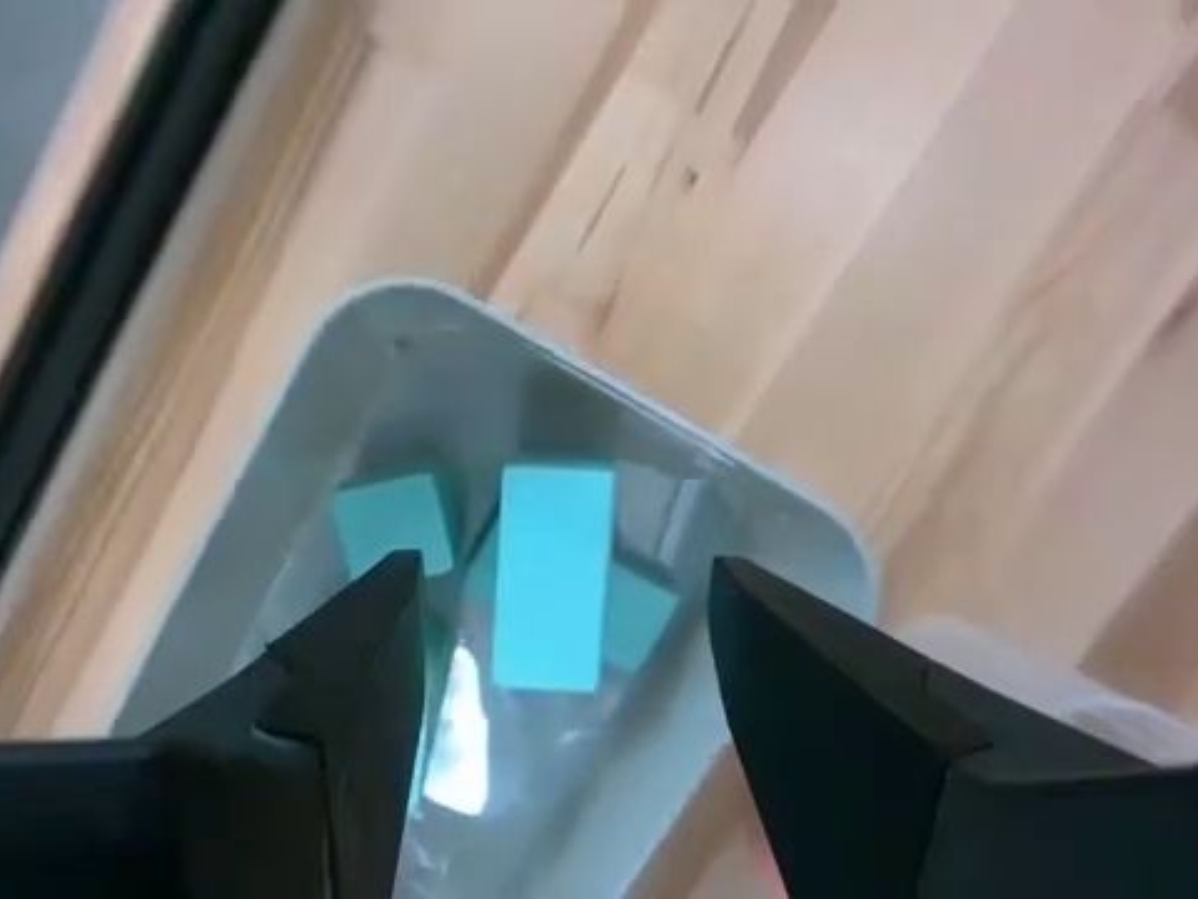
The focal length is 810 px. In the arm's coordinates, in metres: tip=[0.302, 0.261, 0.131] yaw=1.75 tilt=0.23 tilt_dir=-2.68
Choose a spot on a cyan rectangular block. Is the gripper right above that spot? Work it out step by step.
Cyan rectangular block: at (555, 513)
Spot straight below the gripper: (586, 480)
Offset right in the image ~ -0.009 m
Offset up in the image ~ -0.009 m
Image right, in the arm's axes = (cos(yaw), sin(yaw)) = (cos(1.75), sin(1.75)) = (-0.178, 0.984)
Image up, in the arm's axes = (-sin(yaw), cos(yaw)) = (-0.984, -0.178)
Move = offset right * image right + offset up * image up = -0.009 * (-0.178, 0.984) + (-0.009) * (-0.984, -0.178) = (0.010, -0.007) m
Goal = tip + move = (0.302, 0.261) + (0.010, -0.007) = (0.312, 0.254) m
Distance to move = sqrt(0.010**2 + (-0.007)**2) = 0.012 m
Lined up (within 0.02 m)? 0.012 < 0.02, so yes
